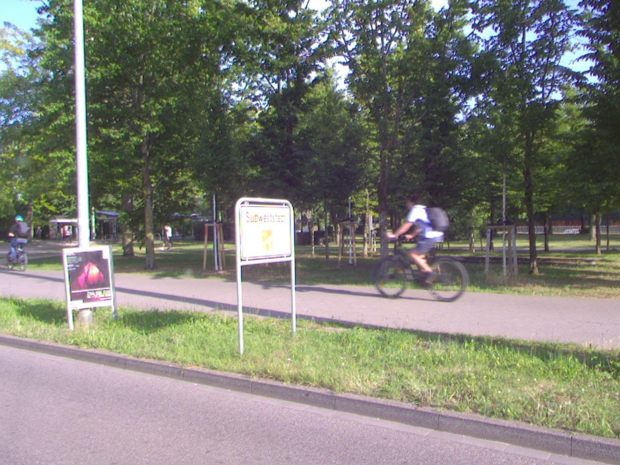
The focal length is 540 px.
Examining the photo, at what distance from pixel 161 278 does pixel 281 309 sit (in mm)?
6536

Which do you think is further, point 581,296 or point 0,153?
point 0,153

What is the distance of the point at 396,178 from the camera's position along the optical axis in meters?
12.8

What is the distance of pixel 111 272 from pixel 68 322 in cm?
113

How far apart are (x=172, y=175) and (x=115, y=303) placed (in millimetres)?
11872

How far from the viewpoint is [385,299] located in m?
9.63

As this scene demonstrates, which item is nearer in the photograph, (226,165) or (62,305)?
(62,305)

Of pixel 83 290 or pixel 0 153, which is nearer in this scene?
pixel 83 290

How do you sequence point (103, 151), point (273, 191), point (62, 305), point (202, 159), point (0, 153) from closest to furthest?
point (62, 305), point (273, 191), point (202, 159), point (103, 151), point (0, 153)

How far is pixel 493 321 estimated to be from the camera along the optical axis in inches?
290

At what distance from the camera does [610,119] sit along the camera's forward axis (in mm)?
9327

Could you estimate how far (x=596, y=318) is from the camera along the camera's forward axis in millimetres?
7215

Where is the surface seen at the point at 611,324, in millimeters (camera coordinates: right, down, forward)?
(4010, 1176, 6818)

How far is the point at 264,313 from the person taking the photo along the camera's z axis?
29.0 feet

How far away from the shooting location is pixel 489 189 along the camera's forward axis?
27.2 meters

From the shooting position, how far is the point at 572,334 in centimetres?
638

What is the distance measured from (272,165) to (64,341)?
297 inches

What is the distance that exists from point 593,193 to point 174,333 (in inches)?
294

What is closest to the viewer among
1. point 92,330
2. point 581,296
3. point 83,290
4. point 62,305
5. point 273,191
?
point 92,330

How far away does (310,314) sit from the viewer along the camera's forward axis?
8607 millimetres

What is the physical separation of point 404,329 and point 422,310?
5.52 feet

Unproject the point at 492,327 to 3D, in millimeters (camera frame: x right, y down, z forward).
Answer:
(2447, 1230, 7013)

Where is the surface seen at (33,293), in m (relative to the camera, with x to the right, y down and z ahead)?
(-6.23, 1.32, 12.66)
